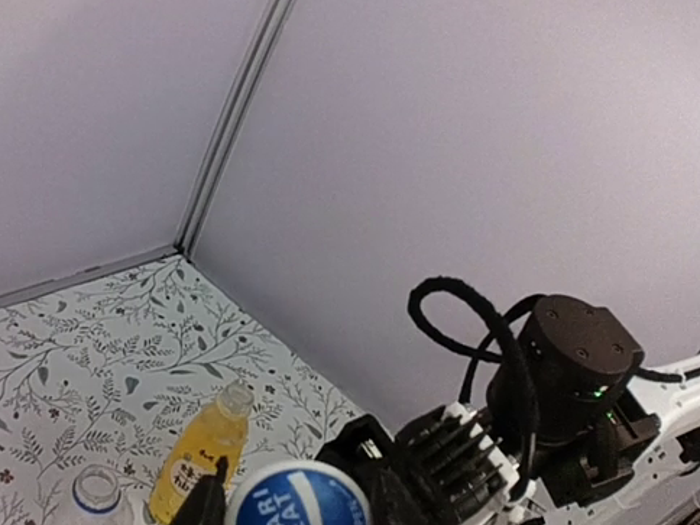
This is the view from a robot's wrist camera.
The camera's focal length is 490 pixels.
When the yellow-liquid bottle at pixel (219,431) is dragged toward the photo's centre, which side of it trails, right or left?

left

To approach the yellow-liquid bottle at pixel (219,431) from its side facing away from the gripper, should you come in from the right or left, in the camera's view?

left

